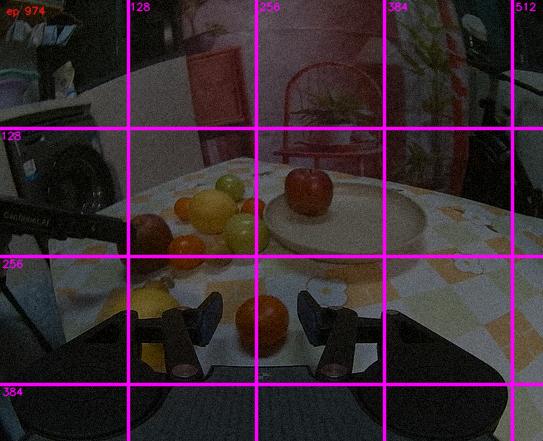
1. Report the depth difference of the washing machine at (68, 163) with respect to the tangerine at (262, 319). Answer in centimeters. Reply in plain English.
About 71.7 cm further away.
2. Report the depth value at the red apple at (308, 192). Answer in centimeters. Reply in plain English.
About 29.9 cm from the camera.
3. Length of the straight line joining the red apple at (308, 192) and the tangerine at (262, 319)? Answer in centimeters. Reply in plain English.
About 18.7 cm, straight-line.
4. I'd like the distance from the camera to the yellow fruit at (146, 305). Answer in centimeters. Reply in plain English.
Roughly 14.3 cm from the viewpoint.
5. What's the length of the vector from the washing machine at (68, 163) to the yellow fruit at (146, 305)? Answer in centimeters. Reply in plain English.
Roughly 114.6 cm in a straight line.
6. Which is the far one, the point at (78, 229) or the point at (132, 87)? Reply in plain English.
The point at (132, 87) is the more distant one.
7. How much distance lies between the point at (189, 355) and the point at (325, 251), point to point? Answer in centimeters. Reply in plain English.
Straight line: 17.3 cm.
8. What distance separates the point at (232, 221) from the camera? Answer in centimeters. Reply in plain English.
26.4 cm, roughly.
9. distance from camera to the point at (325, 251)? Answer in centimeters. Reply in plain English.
The depth is 21.7 cm.
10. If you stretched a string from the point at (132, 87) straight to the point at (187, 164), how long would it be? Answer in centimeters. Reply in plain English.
Estimated: 54.2 cm.
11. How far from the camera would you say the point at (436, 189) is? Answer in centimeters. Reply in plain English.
Roughly 98.3 cm.
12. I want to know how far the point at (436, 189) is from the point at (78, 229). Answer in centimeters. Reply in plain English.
Best guess: 130.5 cm.
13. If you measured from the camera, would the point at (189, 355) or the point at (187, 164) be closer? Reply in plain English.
The point at (189, 355), I think.
